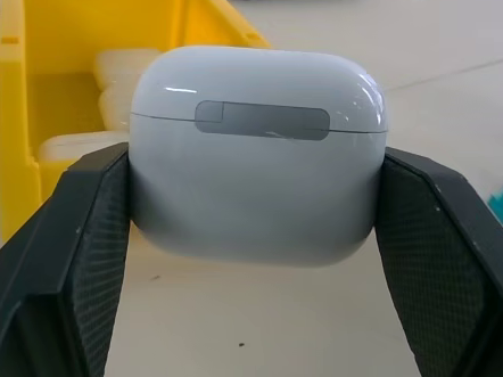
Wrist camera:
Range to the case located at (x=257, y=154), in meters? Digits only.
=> 0.085
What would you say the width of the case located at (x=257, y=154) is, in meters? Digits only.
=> 0.049
